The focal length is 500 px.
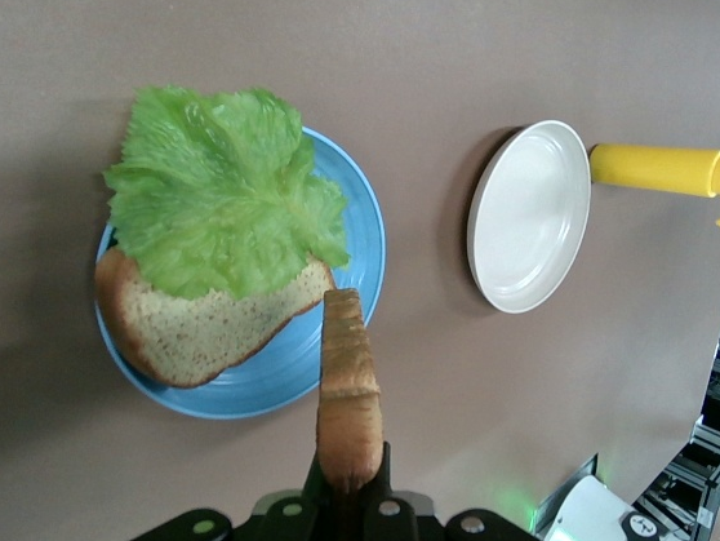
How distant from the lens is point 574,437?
2.541 ft

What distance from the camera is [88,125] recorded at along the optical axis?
27.3 cm

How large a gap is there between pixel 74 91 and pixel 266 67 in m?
0.11

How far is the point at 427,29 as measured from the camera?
392mm

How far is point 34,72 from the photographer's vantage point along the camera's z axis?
0.831 ft

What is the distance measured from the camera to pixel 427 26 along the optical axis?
15.42 inches

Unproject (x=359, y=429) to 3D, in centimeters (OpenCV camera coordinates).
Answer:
(0.0, 3.9, 12.2)

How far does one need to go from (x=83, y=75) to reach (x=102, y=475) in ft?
0.79

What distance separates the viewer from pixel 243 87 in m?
0.32

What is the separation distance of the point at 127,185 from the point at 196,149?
0.04 metres

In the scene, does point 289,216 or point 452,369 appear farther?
point 452,369

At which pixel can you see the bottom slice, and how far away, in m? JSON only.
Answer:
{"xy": [194, 332], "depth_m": 0.298}

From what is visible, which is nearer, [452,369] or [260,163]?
[260,163]

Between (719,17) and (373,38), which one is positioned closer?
(373,38)

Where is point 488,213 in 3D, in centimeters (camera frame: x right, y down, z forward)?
(12.6, -5.5, 48.5)

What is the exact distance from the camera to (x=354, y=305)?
0.571 ft

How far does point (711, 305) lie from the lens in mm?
1065

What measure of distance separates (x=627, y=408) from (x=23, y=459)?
925 mm
